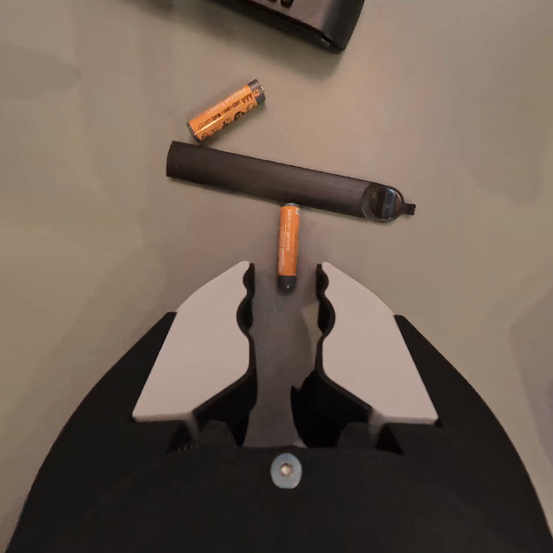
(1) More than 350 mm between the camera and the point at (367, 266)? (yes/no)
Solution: No.
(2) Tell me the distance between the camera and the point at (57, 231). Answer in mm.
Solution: About 160 mm.
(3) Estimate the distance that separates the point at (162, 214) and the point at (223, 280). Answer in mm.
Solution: About 70 mm.
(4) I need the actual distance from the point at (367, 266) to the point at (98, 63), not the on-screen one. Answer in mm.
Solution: About 186 mm.
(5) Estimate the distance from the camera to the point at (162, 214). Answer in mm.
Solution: About 155 mm.
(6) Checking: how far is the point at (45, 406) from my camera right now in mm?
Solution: About 162 mm.
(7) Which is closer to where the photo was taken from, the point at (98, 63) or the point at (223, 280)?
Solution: The point at (223, 280).
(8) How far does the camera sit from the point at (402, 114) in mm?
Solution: About 143 mm.
